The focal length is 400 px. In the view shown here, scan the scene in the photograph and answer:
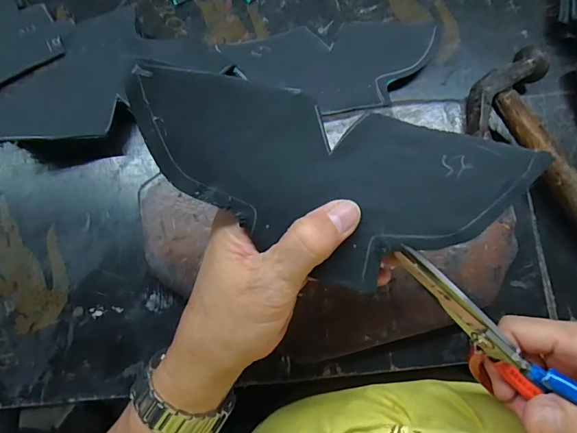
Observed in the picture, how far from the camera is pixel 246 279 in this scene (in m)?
0.18

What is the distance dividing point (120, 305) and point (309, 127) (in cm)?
20.3

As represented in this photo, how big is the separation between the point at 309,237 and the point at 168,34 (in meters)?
0.26

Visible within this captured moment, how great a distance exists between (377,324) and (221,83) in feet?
0.63

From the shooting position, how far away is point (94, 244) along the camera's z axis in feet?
1.00

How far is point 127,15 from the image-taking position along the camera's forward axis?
31.3cm

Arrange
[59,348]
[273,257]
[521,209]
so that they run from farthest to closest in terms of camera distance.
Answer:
[521,209], [59,348], [273,257]

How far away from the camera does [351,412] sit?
28.9cm

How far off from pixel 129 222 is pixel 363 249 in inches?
7.66

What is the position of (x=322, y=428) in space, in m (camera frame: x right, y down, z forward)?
(0.025, 0.154, 0.289)

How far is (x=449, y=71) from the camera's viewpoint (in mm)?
348

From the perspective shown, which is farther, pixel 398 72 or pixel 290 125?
pixel 398 72

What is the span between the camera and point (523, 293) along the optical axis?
306 millimetres

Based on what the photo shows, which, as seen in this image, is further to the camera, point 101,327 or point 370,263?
point 101,327

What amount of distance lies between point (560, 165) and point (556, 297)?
100 mm

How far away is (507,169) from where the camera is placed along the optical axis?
0.19 m

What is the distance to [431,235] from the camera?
195 millimetres

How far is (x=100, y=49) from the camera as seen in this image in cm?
30.7

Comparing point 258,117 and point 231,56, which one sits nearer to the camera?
point 258,117

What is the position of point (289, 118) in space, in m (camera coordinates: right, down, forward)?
(0.000, -0.047, 0.192)

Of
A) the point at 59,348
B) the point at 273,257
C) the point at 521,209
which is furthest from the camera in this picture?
the point at 521,209

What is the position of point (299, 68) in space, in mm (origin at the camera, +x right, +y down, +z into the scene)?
(9, -124, 333)

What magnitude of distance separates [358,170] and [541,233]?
0.681 ft
